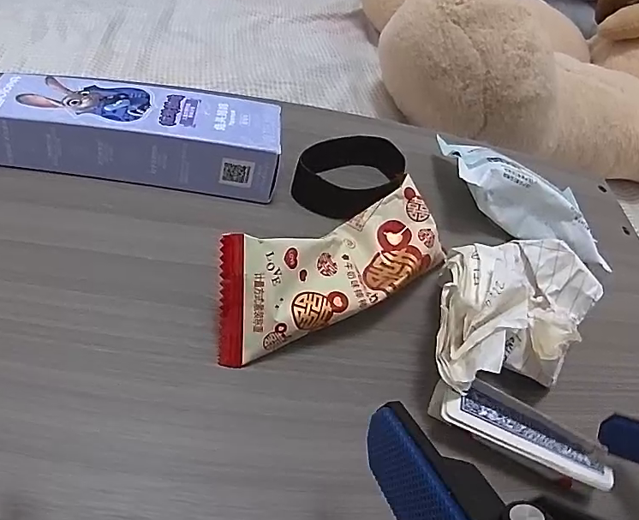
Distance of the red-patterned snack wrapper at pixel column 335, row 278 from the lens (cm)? About 20.3cm from the camera.
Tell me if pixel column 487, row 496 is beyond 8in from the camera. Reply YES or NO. NO.
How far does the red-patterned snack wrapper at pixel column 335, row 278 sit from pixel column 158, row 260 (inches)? It's about 2.9in.
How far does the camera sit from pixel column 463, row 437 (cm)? Its depth is about 19.4cm.
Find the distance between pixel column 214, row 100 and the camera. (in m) Somewhere near 0.250m.
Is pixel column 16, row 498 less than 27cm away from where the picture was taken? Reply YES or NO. YES.
